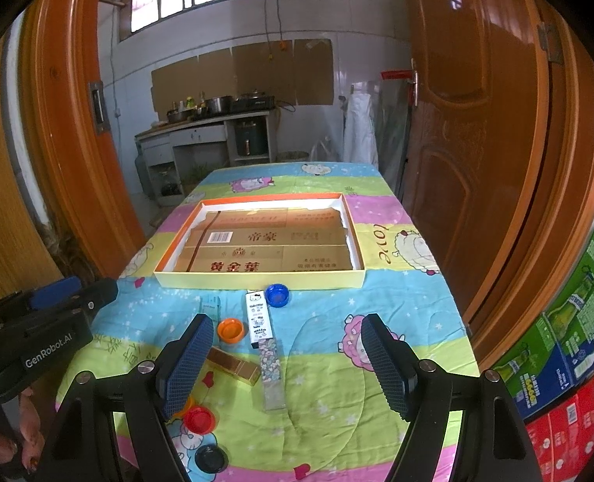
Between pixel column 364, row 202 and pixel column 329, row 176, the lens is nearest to pixel column 364, row 202.
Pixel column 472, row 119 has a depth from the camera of 491 millimeters.
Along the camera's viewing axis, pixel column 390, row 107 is 1744 millimeters out.
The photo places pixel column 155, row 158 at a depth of 1767 millimeters.
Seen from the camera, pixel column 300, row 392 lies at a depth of 202 millimeters.
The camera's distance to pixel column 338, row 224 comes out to 430 millimeters.
